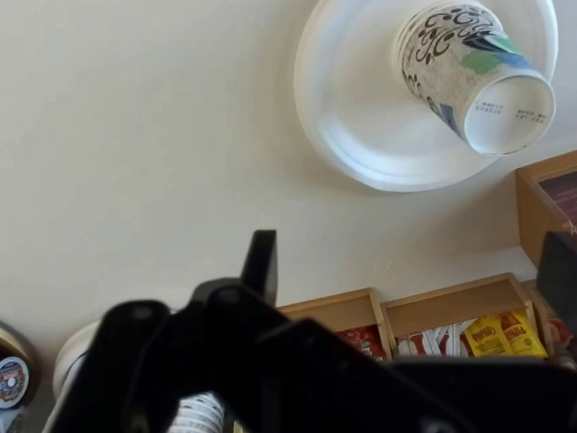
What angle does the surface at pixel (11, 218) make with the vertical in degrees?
90

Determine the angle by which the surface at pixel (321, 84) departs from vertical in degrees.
59

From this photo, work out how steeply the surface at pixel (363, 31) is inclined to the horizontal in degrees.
2

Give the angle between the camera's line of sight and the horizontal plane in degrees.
53

